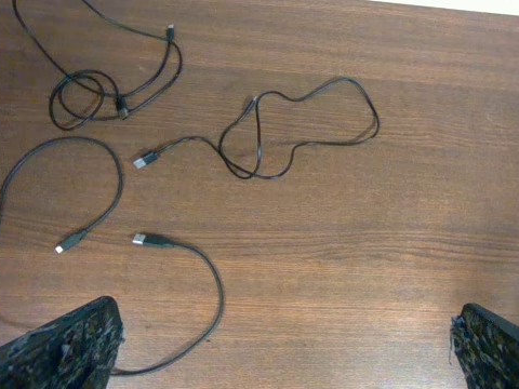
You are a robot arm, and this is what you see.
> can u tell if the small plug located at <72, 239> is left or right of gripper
left
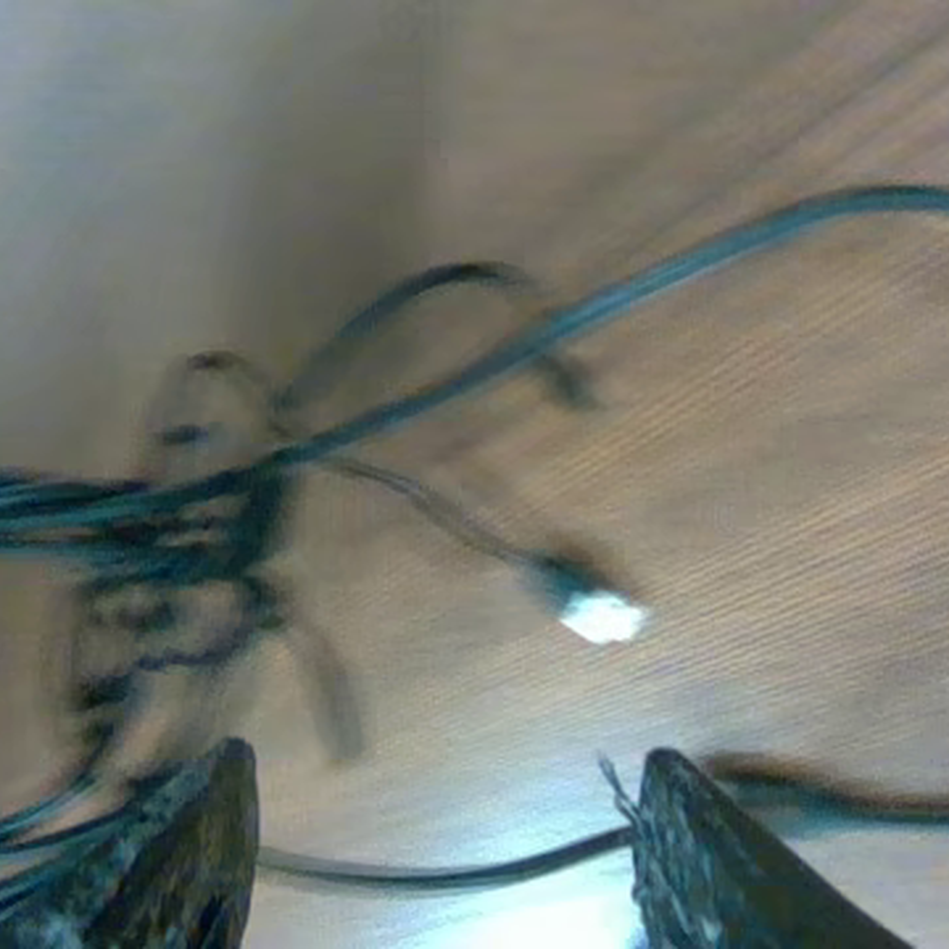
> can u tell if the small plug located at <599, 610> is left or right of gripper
right
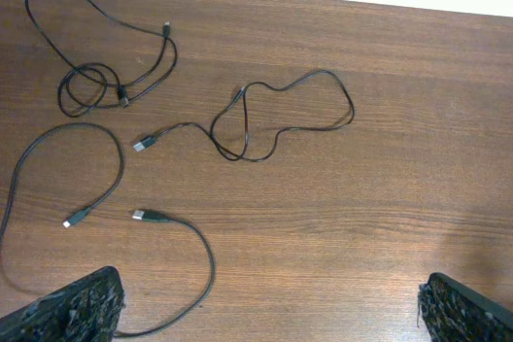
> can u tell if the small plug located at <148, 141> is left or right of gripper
left
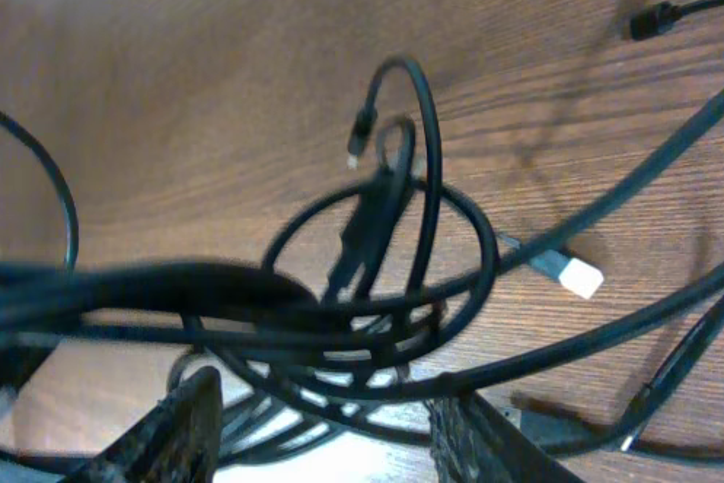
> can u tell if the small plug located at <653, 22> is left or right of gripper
right
